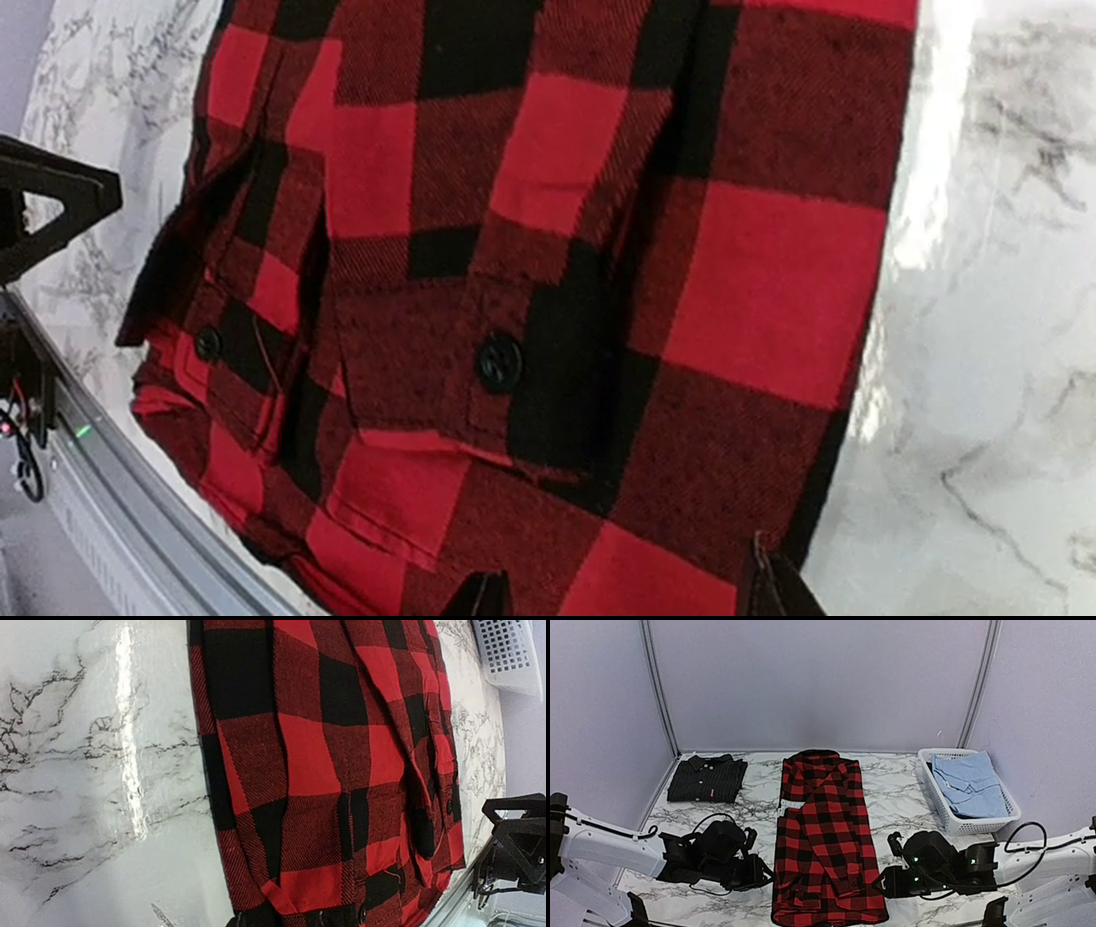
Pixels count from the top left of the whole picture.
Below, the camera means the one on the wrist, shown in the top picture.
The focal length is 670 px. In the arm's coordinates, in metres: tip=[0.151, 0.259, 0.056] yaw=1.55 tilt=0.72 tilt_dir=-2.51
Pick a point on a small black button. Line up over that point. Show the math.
Small black button: at (498, 362)
Going straight down, the gripper lands at: (695, 532)
Offset right in the image ≈ -0.041 m
Offset up in the image ≈ 0.035 m
Image right, in the arm's axes = (cos(yaw), sin(yaw)) = (cos(1.55), sin(1.55)) = (0.021, 1.000)
Image up, in the arm's axes = (-sin(yaw), cos(yaw)) = (-1.000, 0.021)
Move = offset right × image right + offset up × image up = -0.041 × (0.021, 1.000) + 0.035 × (-1.000, 0.021) = (-0.036, -0.040) m
New position = tip + move = (0.151, 0.259) + (-0.036, -0.040) = (0.115, 0.219) m
Length of the move = √((-0.036)² + (-0.040)²) = 0.054 m
Lined up before the move (within 0.02 m)? 0.054 ≥ 0.02, so no
